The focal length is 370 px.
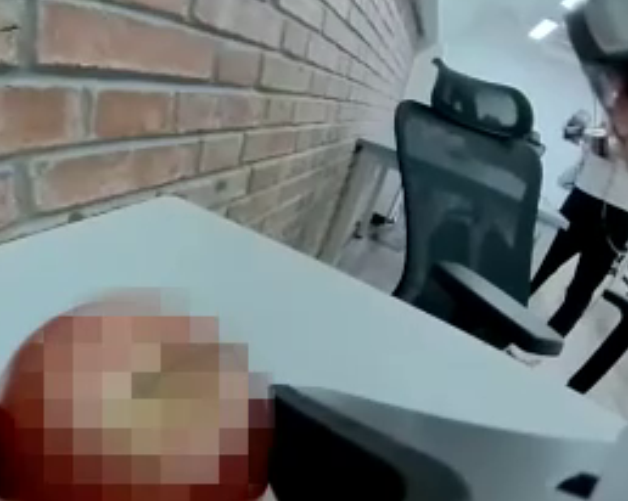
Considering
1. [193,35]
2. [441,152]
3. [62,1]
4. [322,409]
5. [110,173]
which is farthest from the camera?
[441,152]

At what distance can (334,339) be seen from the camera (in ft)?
0.87

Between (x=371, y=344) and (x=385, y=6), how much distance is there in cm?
124.9

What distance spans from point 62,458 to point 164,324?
0.05m

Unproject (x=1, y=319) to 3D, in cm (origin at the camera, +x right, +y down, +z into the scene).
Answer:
(-16.5, 4.3, 14.9)

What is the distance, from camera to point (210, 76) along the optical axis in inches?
14.90

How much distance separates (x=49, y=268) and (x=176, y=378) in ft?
0.59

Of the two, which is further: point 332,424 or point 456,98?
point 456,98

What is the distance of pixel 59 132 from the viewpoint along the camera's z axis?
0.21m

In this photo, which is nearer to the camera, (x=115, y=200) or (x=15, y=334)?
(x=15, y=334)

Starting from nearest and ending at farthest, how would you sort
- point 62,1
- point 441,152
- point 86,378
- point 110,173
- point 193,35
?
1. point 86,378
2. point 62,1
3. point 110,173
4. point 193,35
5. point 441,152

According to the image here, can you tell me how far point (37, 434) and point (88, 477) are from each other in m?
0.02

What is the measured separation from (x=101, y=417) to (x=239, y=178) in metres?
0.51

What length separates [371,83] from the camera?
1309 mm

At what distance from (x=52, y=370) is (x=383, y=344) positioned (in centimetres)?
24.0

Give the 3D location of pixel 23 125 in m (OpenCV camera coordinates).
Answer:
(-0.185, -0.087, 0.182)

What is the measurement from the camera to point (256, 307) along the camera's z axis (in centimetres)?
26.5

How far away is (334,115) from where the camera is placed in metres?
0.96

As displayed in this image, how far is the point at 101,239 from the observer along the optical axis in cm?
26.0

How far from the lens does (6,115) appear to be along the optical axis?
0.17 m

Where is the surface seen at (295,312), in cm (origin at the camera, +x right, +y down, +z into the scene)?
(-1.2, 4.5, 27.7)

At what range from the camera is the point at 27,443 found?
66 millimetres

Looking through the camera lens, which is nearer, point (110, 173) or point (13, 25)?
point (13, 25)
